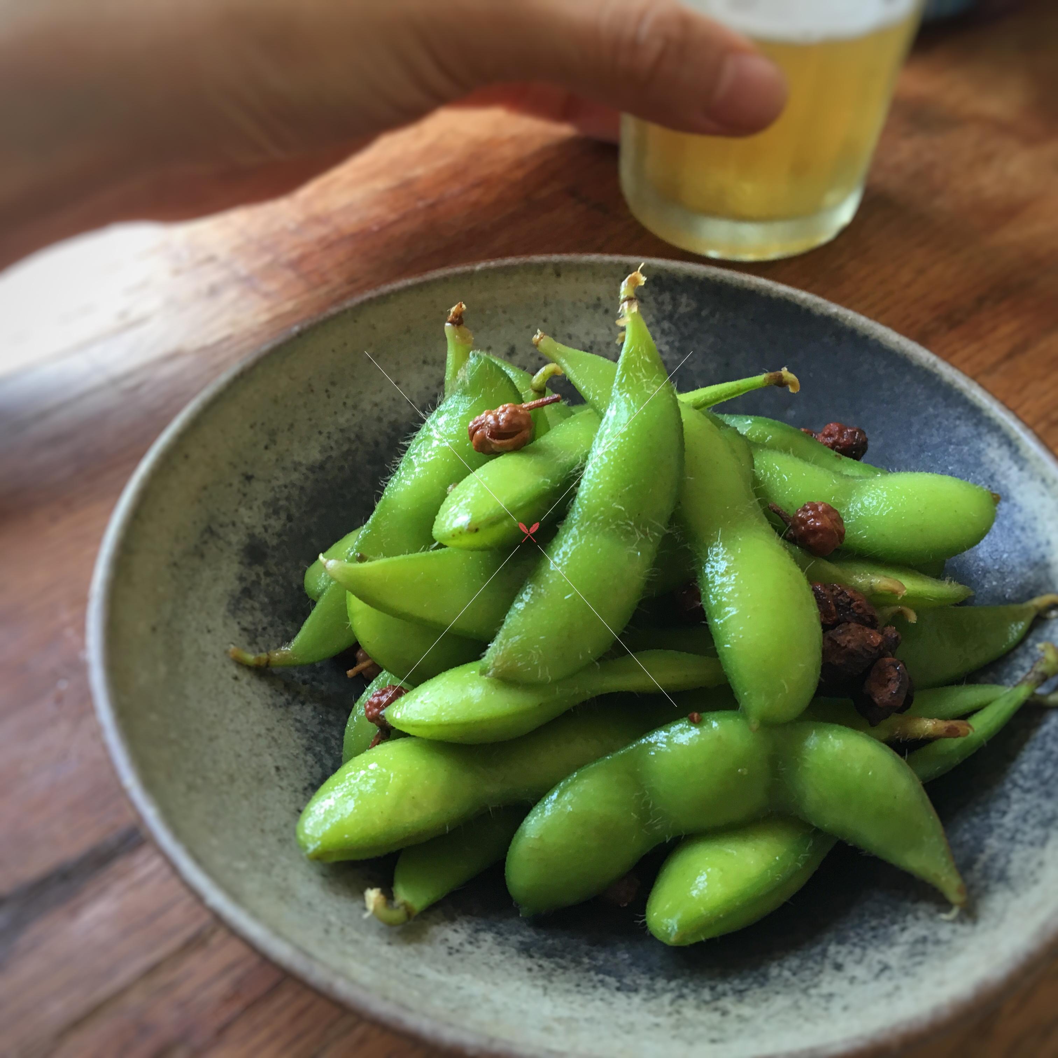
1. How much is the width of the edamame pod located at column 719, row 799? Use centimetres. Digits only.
1.4
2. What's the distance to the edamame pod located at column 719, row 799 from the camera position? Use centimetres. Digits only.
16.0
